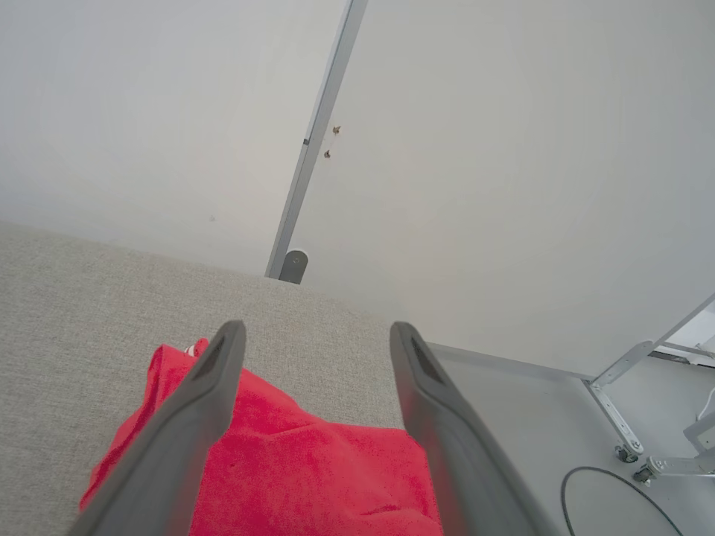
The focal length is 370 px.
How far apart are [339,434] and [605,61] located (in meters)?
0.673

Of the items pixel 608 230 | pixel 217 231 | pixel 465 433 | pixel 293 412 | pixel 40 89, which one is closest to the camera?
pixel 465 433

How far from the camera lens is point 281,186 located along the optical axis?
0.536 m

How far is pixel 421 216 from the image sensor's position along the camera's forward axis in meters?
0.685

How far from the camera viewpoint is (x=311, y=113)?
0.489 m

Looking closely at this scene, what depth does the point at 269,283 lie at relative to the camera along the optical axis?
1.355 feet

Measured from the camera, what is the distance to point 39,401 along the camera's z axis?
0.678 ft

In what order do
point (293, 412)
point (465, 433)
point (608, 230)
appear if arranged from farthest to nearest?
1. point (608, 230)
2. point (293, 412)
3. point (465, 433)

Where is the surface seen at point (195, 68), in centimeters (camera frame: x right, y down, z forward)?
(-19.7, -24.5, 42.1)

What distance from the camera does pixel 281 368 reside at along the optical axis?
318mm

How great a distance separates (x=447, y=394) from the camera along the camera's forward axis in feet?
0.274

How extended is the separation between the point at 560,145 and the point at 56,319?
2.432ft

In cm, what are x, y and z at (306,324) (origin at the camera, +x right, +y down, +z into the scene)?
(-5.4, 5.9, 38.4)

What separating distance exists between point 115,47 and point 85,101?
0.261 feet

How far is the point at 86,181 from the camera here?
1.521ft

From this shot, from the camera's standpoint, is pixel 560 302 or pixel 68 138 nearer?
pixel 68 138

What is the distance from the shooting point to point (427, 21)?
1.660 ft

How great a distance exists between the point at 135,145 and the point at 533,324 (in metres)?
0.888

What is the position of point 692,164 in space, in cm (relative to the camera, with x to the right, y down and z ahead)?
(60.7, -18.8, 71.4)

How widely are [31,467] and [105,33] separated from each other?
1.448ft

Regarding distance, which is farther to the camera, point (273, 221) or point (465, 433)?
point (273, 221)

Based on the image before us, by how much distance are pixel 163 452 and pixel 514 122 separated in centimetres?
68.0
